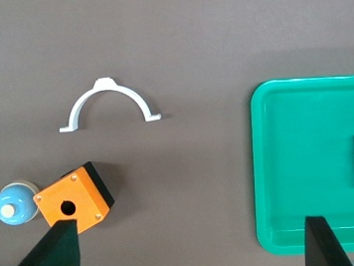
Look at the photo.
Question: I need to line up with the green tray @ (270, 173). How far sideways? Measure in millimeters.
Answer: Right: 96 millimeters

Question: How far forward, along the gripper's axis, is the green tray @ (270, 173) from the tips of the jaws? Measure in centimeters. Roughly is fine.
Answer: Approx. 41 centimeters

